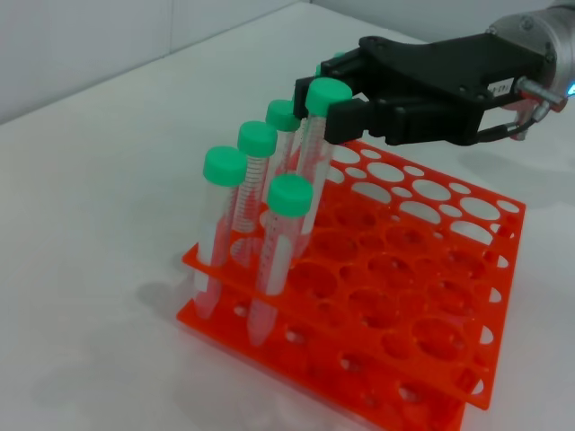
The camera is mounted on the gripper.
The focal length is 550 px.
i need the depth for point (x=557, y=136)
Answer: Approximately 0.650m.
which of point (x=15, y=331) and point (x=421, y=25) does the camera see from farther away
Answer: Point (x=421, y=25) sits farther back.
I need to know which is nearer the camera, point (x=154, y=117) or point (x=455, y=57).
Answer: The closer one is point (x=455, y=57).
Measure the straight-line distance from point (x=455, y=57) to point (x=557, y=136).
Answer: Approximately 0.426m.
